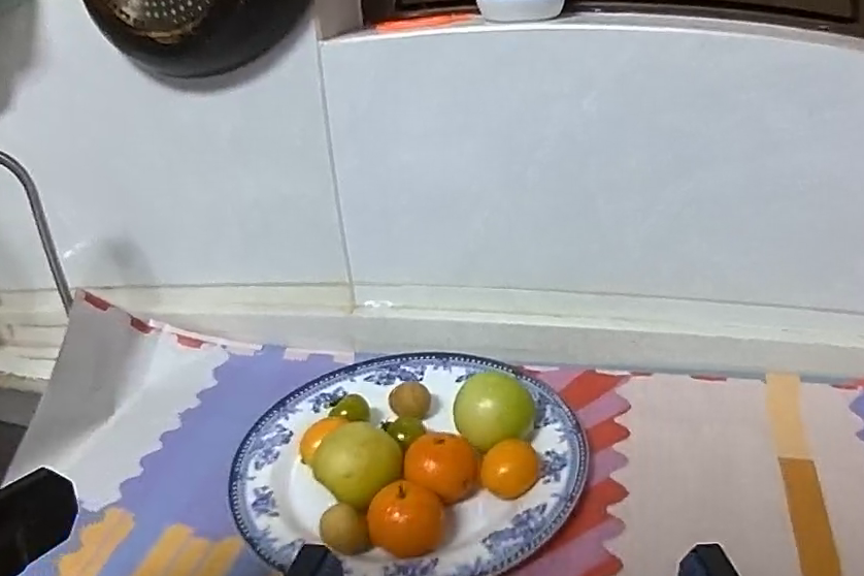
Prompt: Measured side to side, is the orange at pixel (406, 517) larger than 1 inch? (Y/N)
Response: Y

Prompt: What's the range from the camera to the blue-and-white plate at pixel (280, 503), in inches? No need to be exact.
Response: Around 14 inches.

